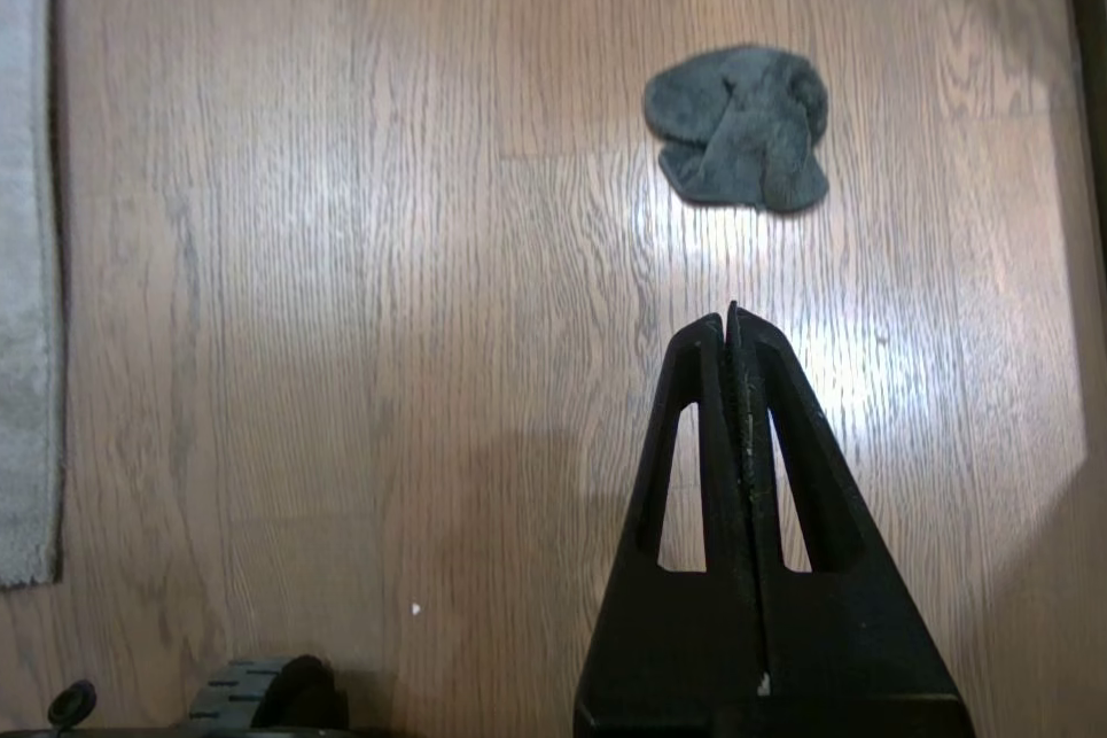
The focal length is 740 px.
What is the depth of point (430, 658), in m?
0.610
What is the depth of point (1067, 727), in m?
0.595
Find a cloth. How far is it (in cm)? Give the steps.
Pixel: (739, 127)
Edge pixels: (649, 128), (824, 130)
Span in pixels = √((824 − 649)² + (130 − 128)²) = 175 px
Actual span ≈ 14.7 cm
Depth = focal length × actual span ÷ span in pixels = 740 × 14.7 ÷ 175 = 62.2 cm
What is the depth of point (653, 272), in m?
0.629
